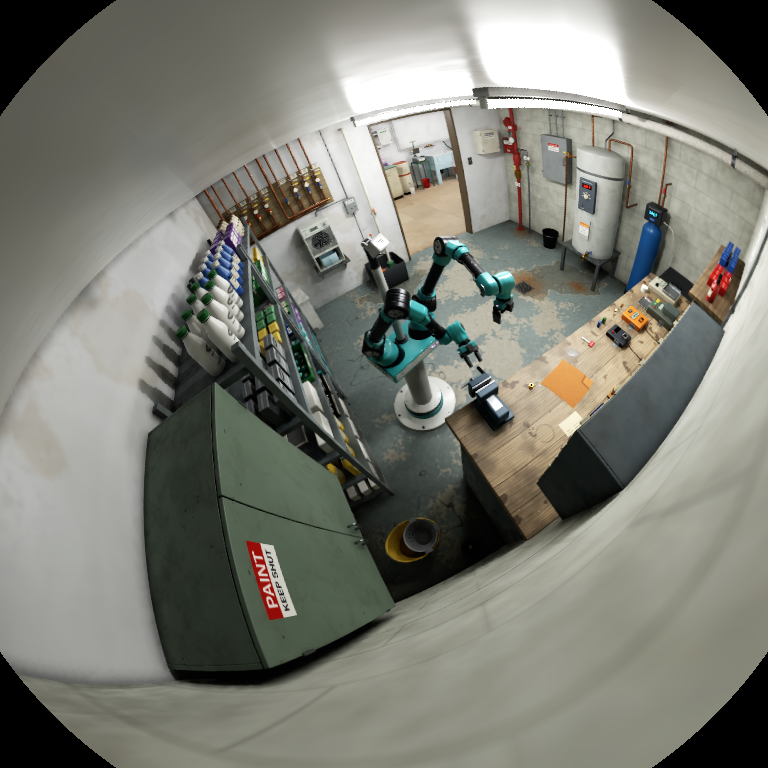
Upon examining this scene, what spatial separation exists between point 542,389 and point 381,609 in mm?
1214

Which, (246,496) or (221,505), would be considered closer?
(221,505)

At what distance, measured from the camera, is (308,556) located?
1.981ft

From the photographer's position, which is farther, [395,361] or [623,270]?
[623,270]

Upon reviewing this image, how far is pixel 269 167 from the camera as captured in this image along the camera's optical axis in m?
2.185

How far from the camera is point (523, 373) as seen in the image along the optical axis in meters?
1.354

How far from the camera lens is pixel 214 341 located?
737mm

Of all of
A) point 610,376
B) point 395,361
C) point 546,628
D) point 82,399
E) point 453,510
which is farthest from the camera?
point 453,510

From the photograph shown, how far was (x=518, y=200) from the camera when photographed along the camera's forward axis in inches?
129.78

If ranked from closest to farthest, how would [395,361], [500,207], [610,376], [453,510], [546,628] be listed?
1. [546,628]
2. [610,376]
3. [395,361]
4. [453,510]
5. [500,207]

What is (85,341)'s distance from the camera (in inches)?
18.97

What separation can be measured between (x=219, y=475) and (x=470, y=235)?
14.980 ft

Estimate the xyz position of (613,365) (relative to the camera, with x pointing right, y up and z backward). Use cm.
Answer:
(126.8, 10.2, -119.7)

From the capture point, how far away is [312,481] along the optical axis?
0.949m

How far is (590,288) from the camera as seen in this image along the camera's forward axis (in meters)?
2.649

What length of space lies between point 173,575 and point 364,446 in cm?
191.9

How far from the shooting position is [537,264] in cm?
311.3

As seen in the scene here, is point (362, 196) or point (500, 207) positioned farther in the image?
point (500, 207)

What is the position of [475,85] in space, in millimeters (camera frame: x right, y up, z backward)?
(273, 891, -467)

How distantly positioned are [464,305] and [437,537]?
2.424m

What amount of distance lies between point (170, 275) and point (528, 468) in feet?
6.707

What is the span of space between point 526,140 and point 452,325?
11.792 feet

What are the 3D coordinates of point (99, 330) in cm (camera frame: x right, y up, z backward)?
(-89.7, 16.9, -55.4)
